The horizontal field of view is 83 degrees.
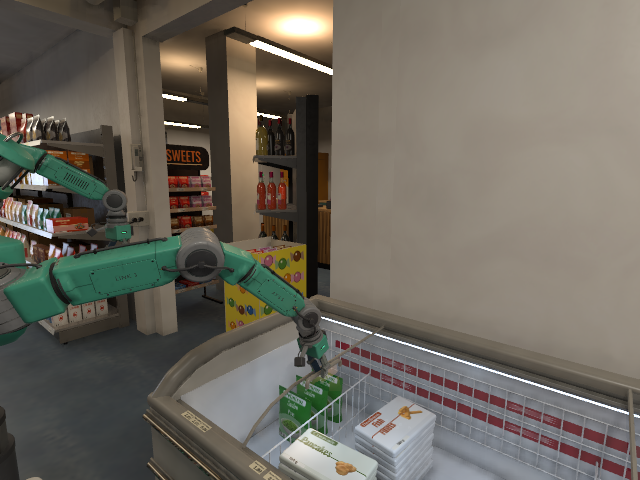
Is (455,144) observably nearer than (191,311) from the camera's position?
Yes

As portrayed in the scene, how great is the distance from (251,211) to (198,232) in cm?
342.2

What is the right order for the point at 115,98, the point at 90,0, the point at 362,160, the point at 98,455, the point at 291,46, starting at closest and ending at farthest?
the point at 362,160
the point at 98,455
the point at 90,0
the point at 115,98
the point at 291,46

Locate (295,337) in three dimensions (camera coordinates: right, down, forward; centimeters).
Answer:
(-10.7, 42.7, 157.9)

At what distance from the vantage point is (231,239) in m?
4.03

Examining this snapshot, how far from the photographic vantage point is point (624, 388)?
1.00 metres

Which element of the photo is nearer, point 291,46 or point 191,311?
point 191,311

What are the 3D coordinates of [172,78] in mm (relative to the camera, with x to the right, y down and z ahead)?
(-2240, -2452, 5477)

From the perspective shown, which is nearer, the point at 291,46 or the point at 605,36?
the point at 605,36

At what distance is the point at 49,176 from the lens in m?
1.13

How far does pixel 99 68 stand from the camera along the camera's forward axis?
3.16 m

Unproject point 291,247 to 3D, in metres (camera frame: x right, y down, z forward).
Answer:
(-0.191, 0.050, 2.411)

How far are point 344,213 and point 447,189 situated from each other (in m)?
0.49

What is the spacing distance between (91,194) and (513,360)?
4.867ft

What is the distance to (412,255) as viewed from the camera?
59.29 inches

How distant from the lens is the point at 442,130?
136.3cm

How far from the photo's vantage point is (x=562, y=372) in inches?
43.12

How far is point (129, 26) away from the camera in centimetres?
273.9

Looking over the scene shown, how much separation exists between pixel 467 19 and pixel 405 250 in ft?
2.85

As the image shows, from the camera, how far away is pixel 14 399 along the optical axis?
7.086 ft

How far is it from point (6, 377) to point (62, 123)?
6.278 feet

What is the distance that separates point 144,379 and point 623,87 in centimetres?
278.7

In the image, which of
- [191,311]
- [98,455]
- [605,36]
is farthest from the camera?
[191,311]
